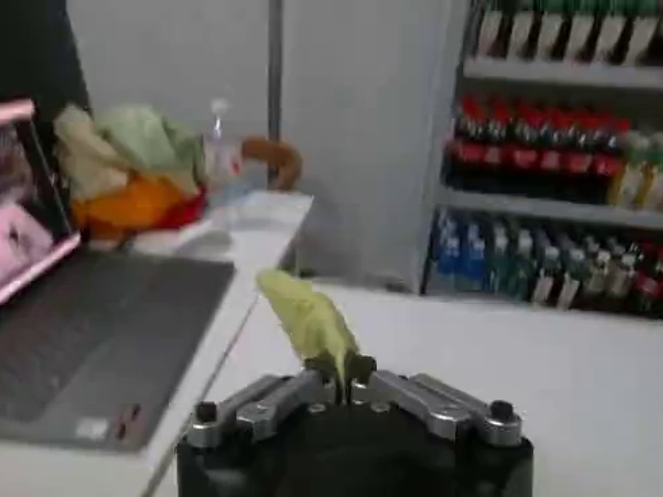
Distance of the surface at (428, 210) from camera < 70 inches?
yes
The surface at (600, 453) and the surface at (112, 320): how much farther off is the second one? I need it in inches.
4.6
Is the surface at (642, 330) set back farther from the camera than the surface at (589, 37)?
no
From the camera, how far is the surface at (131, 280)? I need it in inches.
25.1
